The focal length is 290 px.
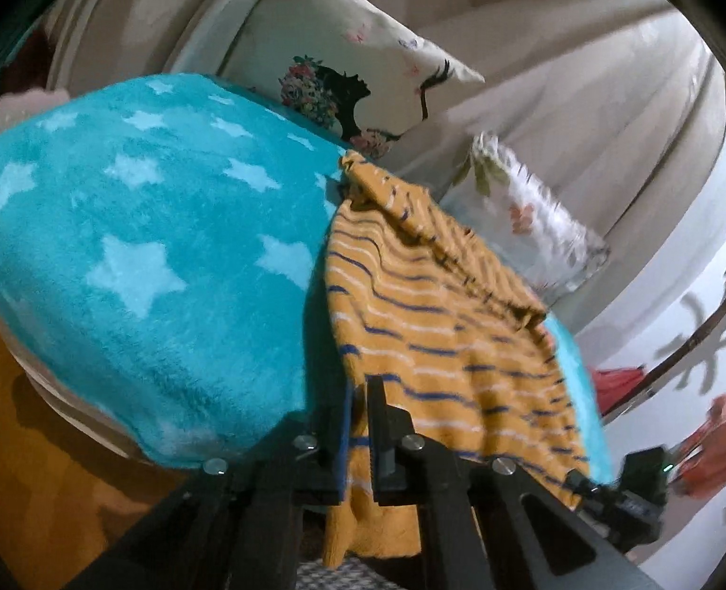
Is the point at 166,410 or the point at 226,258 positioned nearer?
the point at 166,410

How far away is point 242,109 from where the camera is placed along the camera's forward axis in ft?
1.126

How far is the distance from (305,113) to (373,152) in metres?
0.148

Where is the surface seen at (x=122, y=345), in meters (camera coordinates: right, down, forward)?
(-0.110, 0.022, 0.097)

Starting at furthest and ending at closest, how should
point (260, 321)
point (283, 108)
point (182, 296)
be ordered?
point (283, 108), point (260, 321), point (182, 296)

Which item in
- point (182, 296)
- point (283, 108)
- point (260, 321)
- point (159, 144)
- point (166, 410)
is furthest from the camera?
point (283, 108)

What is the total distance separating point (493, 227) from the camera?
1.872 ft

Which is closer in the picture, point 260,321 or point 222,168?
point 260,321

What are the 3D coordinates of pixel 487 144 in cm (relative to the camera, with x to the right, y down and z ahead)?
(24.4, -29.8, 47.5)

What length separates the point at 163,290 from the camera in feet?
0.416

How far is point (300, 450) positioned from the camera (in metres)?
0.069

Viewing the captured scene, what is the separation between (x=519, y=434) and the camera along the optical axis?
196 millimetres

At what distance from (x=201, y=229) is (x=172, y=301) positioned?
0.063 metres

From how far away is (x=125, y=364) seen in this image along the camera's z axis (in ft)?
0.309

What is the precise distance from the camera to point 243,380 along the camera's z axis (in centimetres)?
12.8

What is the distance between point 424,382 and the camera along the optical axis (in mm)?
185

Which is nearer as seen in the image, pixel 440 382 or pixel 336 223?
pixel 440 382

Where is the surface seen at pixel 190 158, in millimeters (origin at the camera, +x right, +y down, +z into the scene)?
(-153, -124, 205)

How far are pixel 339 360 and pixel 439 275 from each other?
18.2 centimetres

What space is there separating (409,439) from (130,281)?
5.90 inches

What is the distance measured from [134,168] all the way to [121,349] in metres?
0.155

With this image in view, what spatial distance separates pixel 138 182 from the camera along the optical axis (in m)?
0.153
